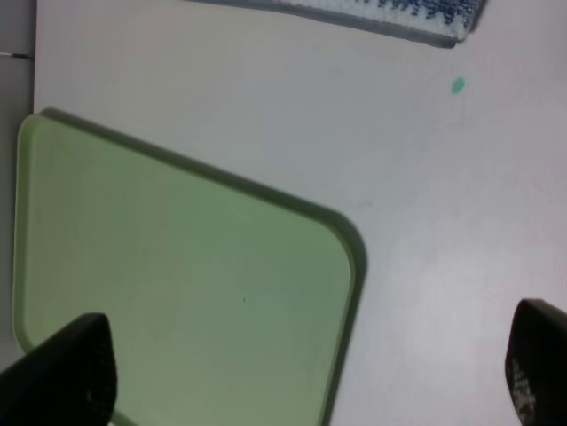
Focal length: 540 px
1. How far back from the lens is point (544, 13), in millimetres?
about 283 mm
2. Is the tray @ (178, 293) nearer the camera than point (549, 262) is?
no
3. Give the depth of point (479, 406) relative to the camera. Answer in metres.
about 0.337 m
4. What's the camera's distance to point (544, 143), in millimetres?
about 292 mm
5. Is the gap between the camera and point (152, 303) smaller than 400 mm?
no
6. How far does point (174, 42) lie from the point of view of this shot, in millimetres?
about 457 mm
